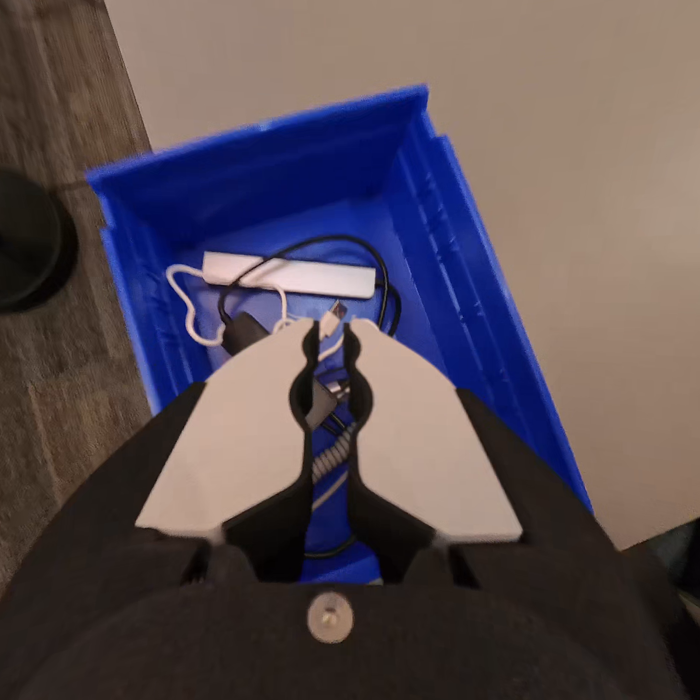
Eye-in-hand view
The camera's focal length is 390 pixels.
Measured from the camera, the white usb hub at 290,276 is 31.2 cm away.
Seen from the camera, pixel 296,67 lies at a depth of 34.6 cm.
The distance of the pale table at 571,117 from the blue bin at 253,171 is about 31.1 cm.
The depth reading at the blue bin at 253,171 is 25.8 cm.
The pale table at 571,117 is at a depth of 37.2 cm.
